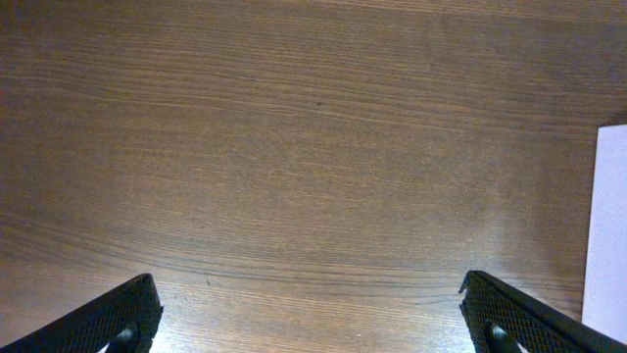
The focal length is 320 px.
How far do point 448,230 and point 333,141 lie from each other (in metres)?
0.138

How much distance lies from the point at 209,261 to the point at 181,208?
0.059m

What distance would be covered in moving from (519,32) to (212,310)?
394 millimetres

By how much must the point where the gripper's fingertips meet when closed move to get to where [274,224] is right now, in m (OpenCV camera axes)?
(-0.038, 0.012, 0.214)

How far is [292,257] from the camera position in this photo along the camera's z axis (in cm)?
31.0

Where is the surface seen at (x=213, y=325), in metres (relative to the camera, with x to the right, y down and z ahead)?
(-0.103, 0.149, 0.319)

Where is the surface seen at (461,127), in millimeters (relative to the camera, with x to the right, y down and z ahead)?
(137, -45, 294)

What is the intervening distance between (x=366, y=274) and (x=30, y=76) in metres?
0.386

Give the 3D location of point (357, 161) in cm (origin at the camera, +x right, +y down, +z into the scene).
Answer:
(4.0, -1.5, 30.1)

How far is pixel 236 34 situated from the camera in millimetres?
300

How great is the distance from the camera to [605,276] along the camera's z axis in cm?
29.3

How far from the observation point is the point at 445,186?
0.298 m

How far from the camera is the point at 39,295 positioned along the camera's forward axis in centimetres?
32.8

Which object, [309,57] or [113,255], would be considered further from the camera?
[113,255]

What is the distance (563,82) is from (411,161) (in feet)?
0.504

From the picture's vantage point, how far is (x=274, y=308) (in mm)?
315

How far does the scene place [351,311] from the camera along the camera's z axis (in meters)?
0.311

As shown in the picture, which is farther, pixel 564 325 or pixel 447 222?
pixel 447 222

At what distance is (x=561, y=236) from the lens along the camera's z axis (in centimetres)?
29.5

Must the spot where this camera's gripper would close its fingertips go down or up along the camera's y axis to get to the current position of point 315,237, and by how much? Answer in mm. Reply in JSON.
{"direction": "down", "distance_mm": 25}

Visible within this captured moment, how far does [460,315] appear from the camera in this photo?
0.305 meters

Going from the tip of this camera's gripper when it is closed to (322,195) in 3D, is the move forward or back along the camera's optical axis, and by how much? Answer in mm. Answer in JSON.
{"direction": "forward", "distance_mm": 210}

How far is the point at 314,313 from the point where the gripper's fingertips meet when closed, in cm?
24.0

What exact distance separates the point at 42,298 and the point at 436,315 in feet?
1.319
